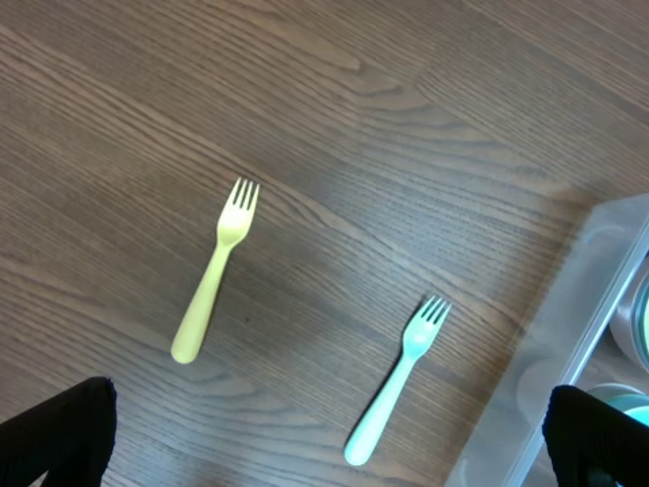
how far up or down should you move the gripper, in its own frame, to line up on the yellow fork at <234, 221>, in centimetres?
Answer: down by 7.0 centimeters
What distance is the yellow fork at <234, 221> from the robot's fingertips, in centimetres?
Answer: roughly 28.4 centimeters
